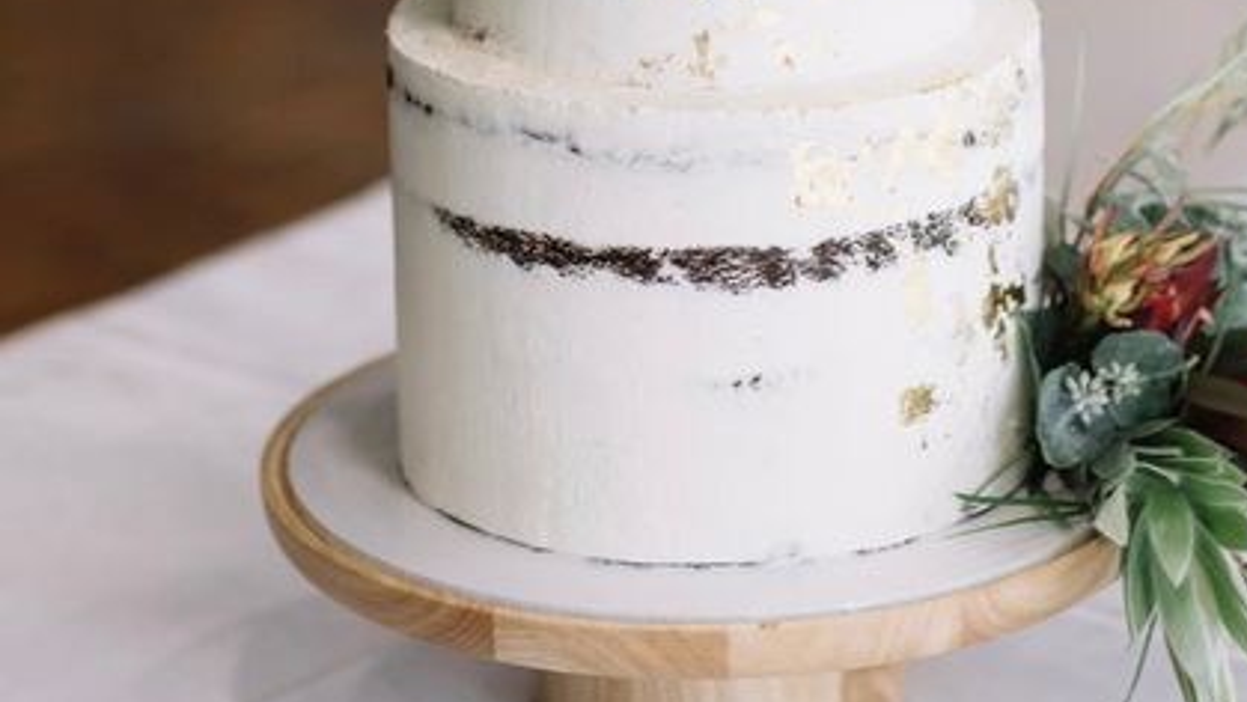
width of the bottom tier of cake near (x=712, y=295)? Approximately 0.21 m
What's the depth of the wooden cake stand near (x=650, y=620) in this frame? Approximately 1.55 m
